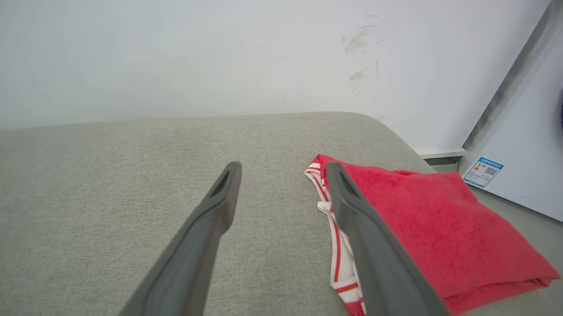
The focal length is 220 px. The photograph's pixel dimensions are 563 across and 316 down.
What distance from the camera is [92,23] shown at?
1.443ft

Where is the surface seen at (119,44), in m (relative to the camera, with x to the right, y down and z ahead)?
(-0.363, -0.252, 0.470)

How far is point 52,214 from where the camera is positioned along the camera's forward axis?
217 millimetres

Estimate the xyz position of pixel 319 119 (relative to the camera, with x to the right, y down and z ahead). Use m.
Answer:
(0.076, -0.073, 0.424)

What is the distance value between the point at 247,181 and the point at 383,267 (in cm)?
21.7

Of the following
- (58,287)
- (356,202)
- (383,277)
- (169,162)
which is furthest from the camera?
(169,162)

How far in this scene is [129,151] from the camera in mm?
309

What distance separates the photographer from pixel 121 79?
516 millimetres

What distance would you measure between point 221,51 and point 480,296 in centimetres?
59.0

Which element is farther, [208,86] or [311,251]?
[208,86]

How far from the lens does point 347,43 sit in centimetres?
53.2

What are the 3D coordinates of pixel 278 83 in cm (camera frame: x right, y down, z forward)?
(-0.6, -19.3, 57.2)

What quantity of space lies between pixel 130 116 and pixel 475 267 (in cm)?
72.6

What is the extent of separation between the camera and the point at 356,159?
31.7cm

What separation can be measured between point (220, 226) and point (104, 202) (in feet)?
0.765

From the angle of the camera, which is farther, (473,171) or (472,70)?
(473,171)

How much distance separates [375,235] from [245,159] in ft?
0.805

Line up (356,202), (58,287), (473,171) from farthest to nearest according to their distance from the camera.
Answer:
(473,171), (58,287), (356,202)

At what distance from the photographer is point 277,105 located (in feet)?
2.002

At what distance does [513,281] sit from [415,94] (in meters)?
0.578

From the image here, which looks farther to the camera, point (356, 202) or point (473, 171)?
point (473, 171)

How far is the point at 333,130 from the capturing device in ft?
1.265

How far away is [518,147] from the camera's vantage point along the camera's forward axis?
1.964 ft
